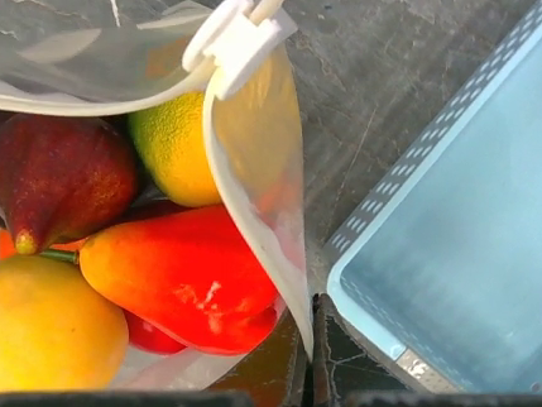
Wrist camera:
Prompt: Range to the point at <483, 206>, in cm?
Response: The camera is 34.7 centimeters from the point at <483, 206>.

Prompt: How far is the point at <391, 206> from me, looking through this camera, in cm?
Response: It's about 25.9 centimeters away.

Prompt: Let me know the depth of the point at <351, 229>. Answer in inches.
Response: Roughly 11.9 inches.

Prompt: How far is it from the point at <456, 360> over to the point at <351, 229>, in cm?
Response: Best guess: 14.6 centimeters.

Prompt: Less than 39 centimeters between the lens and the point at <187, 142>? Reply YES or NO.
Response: YES

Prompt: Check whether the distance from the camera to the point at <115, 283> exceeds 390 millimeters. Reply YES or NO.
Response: NO

